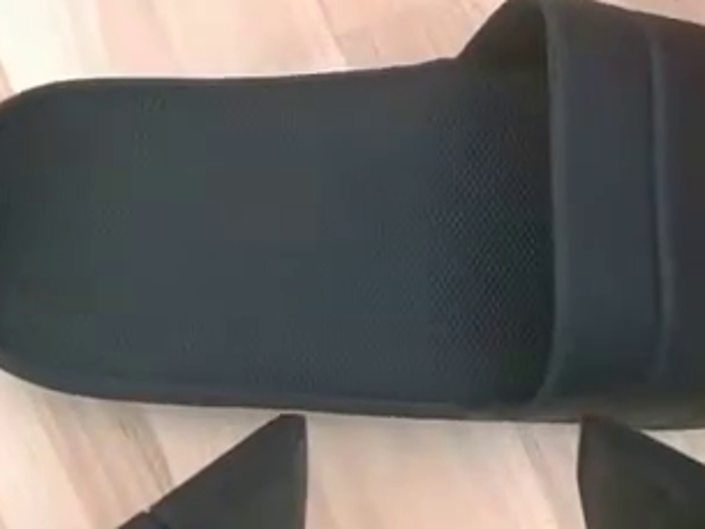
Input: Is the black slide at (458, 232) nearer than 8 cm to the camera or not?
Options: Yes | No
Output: No
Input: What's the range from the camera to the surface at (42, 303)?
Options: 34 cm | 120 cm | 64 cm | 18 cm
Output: 18 cm
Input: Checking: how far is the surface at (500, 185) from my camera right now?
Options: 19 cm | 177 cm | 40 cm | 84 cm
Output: 19 cm
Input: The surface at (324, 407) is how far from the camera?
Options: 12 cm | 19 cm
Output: 19 cm
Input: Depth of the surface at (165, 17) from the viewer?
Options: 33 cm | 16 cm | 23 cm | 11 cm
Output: 23 cm
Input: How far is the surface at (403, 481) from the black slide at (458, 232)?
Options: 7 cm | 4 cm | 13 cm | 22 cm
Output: 7 cm
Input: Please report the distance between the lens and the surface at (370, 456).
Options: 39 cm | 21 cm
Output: 21 cm
